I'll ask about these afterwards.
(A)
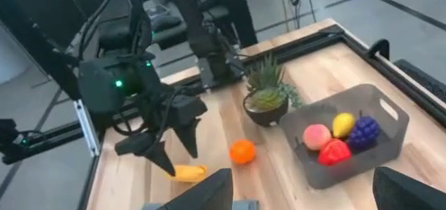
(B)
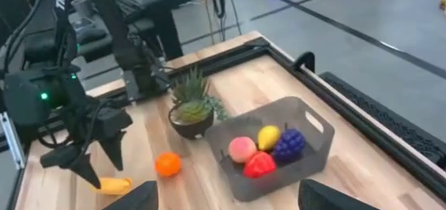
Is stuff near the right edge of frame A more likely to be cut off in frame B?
no

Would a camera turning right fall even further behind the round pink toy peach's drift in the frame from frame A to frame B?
yes

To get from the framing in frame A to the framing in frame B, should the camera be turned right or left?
right

